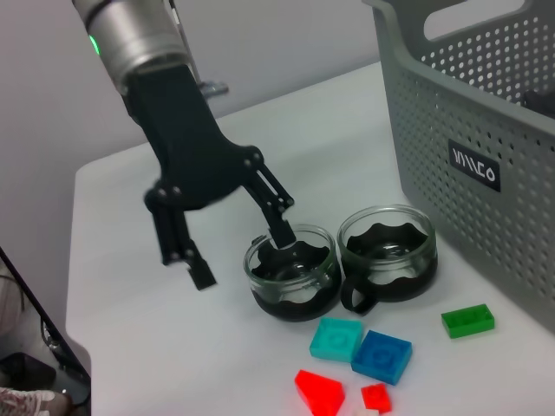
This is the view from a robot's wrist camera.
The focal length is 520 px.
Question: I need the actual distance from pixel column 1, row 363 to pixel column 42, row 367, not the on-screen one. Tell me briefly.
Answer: It's about 13 centimetres.

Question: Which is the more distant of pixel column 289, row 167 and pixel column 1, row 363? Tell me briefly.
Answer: I'd go with pixel column 1, row 363.

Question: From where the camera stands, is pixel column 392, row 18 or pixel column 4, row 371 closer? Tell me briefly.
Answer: Should be pixel column 392, row 18.

